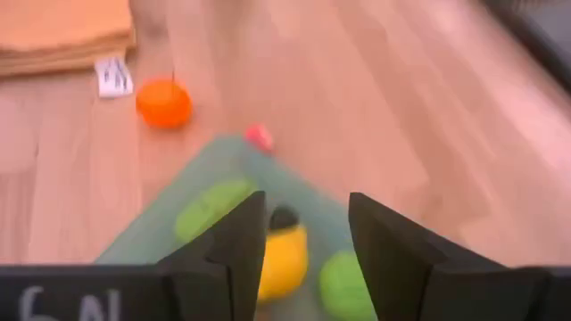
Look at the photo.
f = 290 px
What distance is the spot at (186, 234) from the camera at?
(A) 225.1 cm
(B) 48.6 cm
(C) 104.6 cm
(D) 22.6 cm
D
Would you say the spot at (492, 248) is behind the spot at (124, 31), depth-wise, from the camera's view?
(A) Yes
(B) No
B
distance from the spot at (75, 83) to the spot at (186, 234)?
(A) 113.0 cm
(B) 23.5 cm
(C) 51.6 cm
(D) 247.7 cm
B
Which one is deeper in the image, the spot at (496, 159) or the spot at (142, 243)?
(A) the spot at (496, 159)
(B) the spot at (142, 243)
A
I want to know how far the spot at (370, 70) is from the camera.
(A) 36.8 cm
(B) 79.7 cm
A
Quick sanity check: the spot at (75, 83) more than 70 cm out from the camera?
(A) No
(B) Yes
A
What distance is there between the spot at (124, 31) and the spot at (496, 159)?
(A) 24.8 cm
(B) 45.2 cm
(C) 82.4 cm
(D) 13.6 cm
B
